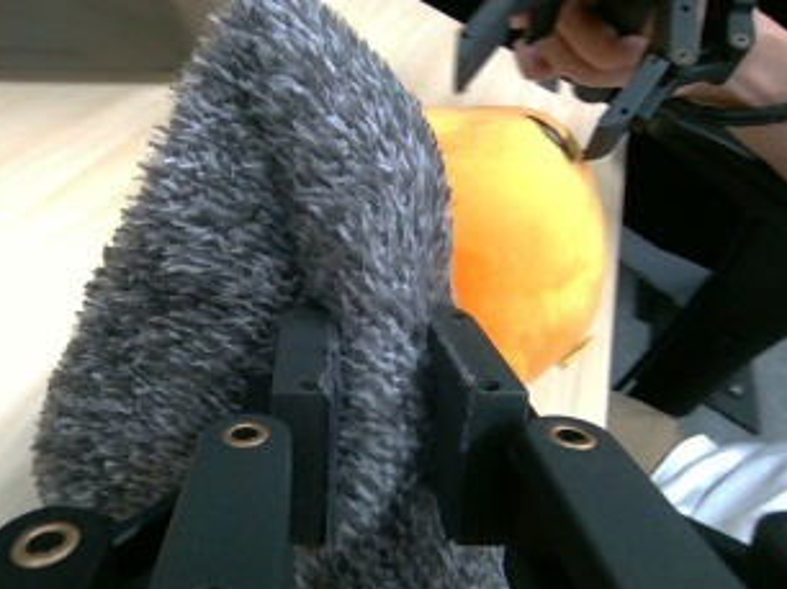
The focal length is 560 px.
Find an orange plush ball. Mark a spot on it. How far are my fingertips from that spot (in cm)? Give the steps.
Where the fingertips would meet: at (372, 346), depth ≈ 11.4 cm
Orange plush ball: at (531, 245), depth ≈ 19.4 cm
Ahead = object depth - fingertip depth = 19.4 - 11.4 = 8.0 cm
Right of the fingertips ≈ 6.2 cm
Down from the fingertips ≈ -3.0 cm
Total distance = sqrt(ahead^2 + right^2 + down^2) = sqrt(8.0^2 + 6.2^2 + (-3.0)^2) = 10.6 cm
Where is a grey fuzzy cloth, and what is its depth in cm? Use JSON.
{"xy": [289, 212], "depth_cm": 8.9}
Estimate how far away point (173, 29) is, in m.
0.306
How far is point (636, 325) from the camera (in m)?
1.472
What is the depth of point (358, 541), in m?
0.081
